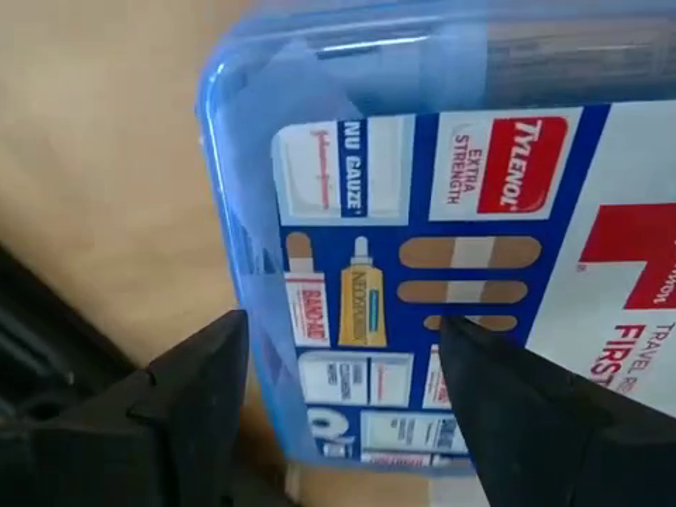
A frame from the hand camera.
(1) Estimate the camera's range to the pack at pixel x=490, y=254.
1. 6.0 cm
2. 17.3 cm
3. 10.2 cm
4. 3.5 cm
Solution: 3
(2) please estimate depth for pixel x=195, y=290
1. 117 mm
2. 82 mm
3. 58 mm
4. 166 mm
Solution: 4
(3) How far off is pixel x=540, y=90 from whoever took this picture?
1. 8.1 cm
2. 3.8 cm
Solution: 1
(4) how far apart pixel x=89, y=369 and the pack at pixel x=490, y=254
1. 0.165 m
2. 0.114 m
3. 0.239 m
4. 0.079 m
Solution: 1
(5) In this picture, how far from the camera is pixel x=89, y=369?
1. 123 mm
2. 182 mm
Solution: 2
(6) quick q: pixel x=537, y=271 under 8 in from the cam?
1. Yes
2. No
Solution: 1
